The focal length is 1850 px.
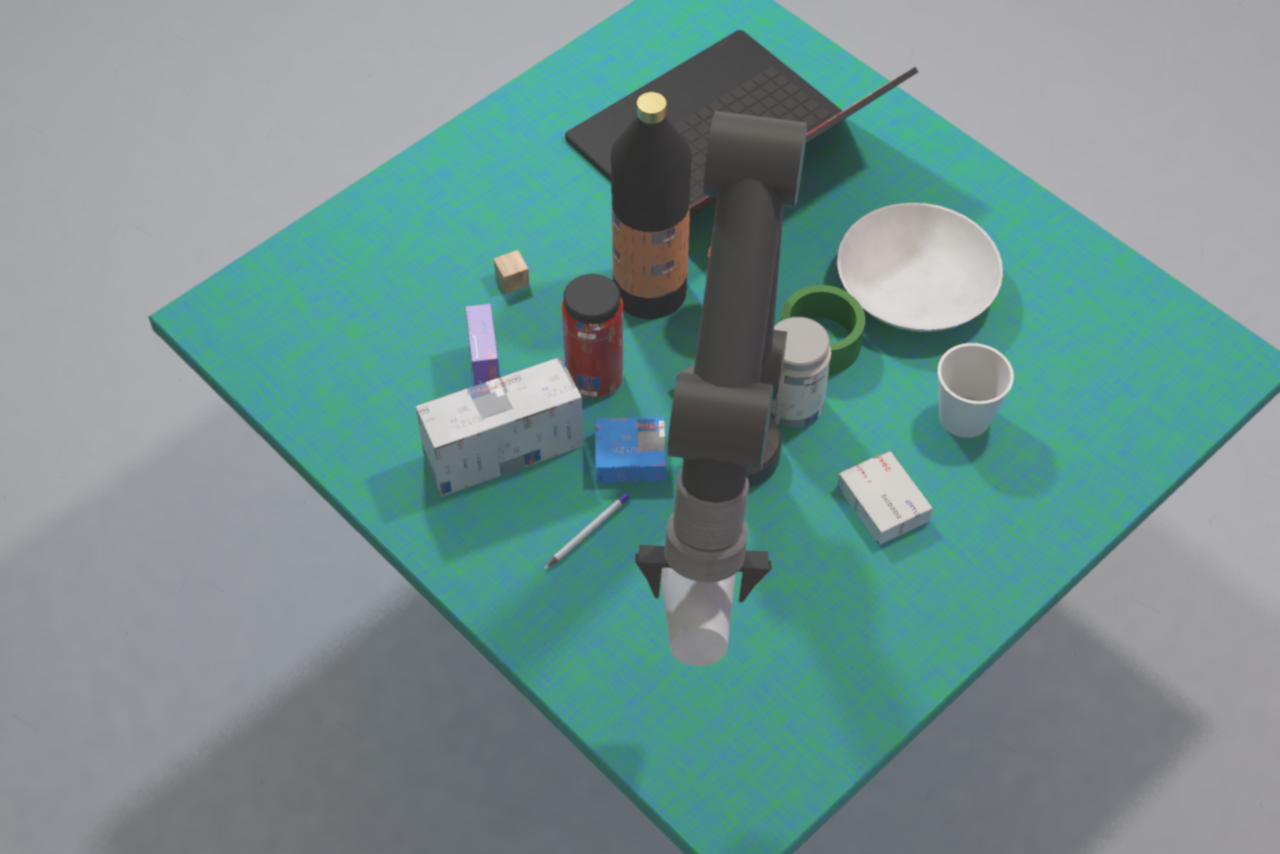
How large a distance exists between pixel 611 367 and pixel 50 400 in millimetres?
1223

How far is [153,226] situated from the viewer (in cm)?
311.2

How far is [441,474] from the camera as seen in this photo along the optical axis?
200.2 cm

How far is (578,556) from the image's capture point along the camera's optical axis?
199.2 centimetres

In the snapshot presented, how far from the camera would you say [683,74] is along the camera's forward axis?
2394 millimetres

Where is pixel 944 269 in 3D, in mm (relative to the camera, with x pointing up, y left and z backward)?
(188, -364, -2217)

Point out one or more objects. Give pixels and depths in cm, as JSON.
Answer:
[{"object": "box", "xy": [501, 426], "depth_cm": 197.8}, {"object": "cup", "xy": [972, 388], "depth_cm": 209.9}]

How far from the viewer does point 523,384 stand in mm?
2007

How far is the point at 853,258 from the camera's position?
2.204 m

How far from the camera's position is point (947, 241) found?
2.227m

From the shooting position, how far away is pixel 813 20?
3.401 metres

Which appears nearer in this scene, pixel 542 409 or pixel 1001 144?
pixel 542 409

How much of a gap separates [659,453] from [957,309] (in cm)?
41.5

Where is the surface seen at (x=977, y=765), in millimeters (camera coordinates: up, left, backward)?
(-466, -465, -2552)

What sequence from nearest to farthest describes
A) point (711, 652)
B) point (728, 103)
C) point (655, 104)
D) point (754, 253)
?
1. point (754, 253)
2. point (711, 652)
3. point (655, 104)
4. point (728, 103)

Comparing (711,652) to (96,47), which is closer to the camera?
(711,652)

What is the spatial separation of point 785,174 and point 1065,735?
128.8cm

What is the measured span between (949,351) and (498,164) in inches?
25.00
